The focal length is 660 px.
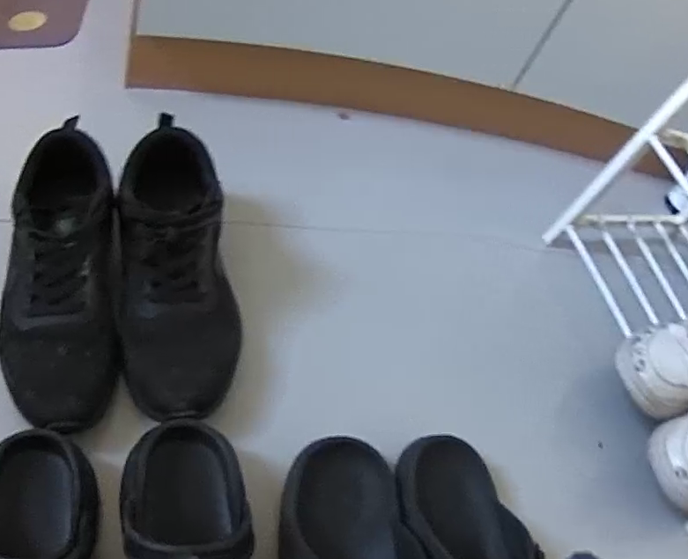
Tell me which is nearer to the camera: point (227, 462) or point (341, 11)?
point (227, 462)

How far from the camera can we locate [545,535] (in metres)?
0.573

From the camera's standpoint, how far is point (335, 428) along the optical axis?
580mm

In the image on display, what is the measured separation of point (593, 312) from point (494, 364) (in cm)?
19.3

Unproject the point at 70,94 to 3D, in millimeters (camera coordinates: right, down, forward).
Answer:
(-341, -245, 750)

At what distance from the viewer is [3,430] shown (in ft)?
1.603

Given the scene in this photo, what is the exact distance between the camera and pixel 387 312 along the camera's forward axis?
2.227 ft

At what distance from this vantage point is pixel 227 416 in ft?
1.829

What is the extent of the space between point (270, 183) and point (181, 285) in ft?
0.797

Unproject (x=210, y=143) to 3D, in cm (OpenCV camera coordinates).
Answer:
(-15.9, -16.6, 75.8)

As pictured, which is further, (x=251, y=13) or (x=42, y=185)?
(x=251, y=13)

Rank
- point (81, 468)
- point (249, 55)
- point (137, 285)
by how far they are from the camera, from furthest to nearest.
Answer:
point (249, 55) → point (137, 285) → point (81, 468)

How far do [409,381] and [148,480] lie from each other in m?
0.282

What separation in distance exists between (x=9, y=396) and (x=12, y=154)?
0.308 metres

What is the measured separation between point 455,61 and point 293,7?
8.75 inches

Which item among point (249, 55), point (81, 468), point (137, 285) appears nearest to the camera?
point (81, 468)

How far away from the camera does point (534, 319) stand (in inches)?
29.16

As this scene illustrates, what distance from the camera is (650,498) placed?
0.638 metres

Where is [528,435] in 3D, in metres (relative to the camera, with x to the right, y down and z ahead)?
(0.190, 0.157, 0.638)

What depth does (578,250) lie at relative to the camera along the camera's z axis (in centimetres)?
78.6

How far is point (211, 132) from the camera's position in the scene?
30.40 inches

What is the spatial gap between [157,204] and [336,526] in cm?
33.9

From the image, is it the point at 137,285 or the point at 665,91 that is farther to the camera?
the point at 665,91
